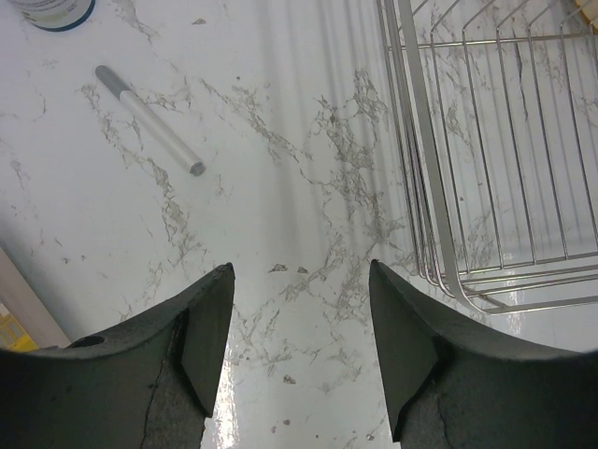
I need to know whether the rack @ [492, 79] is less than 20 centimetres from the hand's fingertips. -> No
